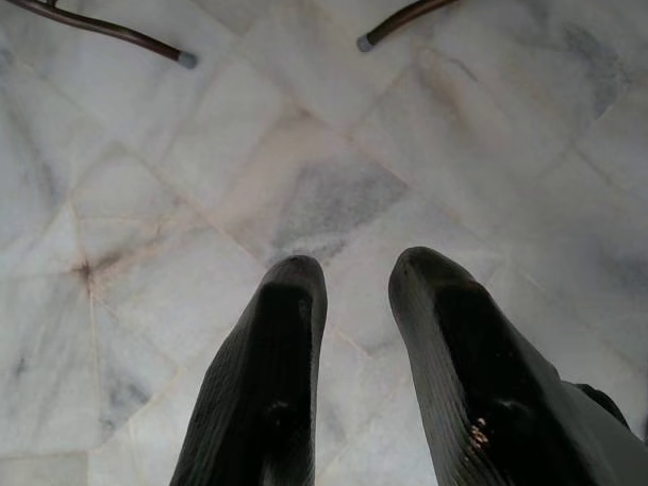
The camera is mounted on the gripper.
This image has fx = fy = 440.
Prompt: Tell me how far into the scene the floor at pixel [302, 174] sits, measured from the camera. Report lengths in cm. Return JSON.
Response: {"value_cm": 74.0}

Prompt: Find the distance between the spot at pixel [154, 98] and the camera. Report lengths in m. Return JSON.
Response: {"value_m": 0.835}

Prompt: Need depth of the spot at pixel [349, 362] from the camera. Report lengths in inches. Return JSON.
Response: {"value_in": 26.9}

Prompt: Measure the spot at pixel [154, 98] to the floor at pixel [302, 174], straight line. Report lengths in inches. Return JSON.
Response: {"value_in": 13.7}

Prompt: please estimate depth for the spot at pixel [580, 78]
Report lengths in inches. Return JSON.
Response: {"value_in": 26.7}

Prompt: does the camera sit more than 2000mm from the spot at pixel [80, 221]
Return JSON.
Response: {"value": false}

